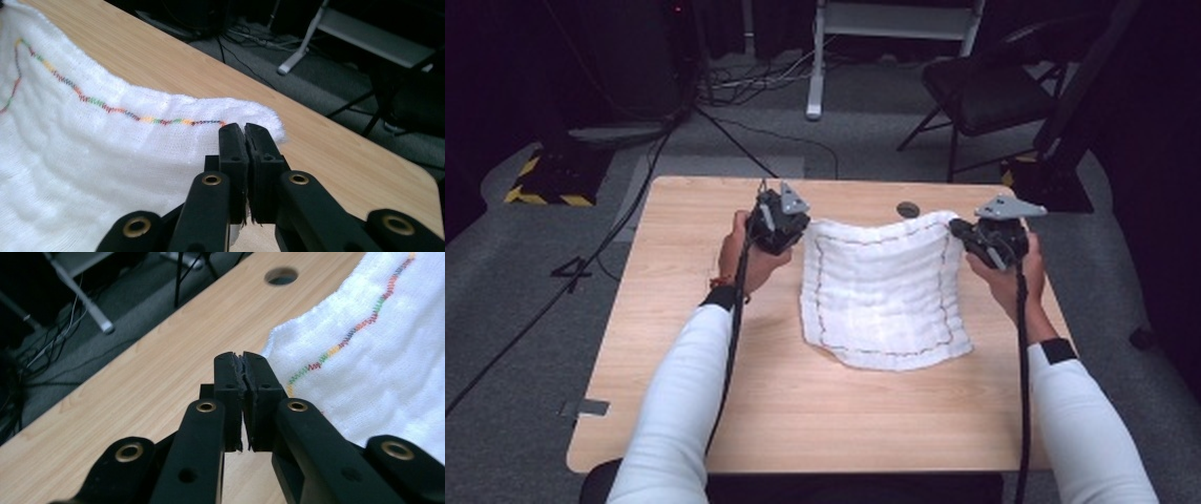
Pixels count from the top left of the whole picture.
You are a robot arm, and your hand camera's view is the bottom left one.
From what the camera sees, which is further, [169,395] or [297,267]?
[297,267]

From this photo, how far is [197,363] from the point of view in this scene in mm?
281

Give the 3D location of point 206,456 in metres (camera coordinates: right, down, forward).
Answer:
(-0.004, 0.020, 0.057)

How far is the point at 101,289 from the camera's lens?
71.48 inches

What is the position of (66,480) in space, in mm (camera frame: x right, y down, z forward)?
(-159, 104, 230)

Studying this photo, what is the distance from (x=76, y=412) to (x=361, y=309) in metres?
0.315

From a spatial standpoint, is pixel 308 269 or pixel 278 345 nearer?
pixel 278 345

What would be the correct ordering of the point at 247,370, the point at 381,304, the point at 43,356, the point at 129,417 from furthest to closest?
the point at 43,356, the point at 129,417, the point at 381,304, the point at 247,370

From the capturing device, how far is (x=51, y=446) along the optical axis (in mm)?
259

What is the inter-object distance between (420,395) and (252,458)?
14.0 cm

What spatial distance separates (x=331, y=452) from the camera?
0.187 ft

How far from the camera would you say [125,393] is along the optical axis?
0.918 ft

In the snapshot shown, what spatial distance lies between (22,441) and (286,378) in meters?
0.323

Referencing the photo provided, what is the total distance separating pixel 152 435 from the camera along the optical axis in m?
0.237

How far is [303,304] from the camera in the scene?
299 mm

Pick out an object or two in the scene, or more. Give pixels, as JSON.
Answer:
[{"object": "cloth", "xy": [378, 346]}]

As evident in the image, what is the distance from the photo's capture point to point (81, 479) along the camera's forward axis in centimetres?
22.8

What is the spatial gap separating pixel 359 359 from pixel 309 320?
48mm
